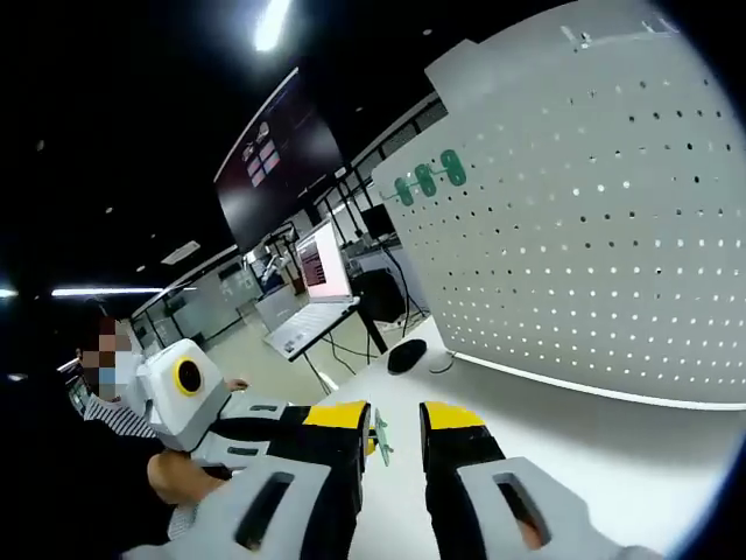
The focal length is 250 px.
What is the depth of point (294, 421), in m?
0.143
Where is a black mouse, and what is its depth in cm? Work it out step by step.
Pixel: (402, 358)
Endpoints: (389, 371), (421, 339)
Apparent size = √((421 − 389)² + (371 − 339)²) = 45 px
Actual size ≈ 9.9 cm
Distance = focal length × actual size / apparent size = 250 × 9.9 / 45 = 55.0 cm
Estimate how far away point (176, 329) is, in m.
4.244
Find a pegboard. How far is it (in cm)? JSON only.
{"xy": [581, 259], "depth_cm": 18.4}
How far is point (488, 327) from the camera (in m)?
0.344
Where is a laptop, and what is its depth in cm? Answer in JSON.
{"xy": [322, 265], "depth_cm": 77.4}
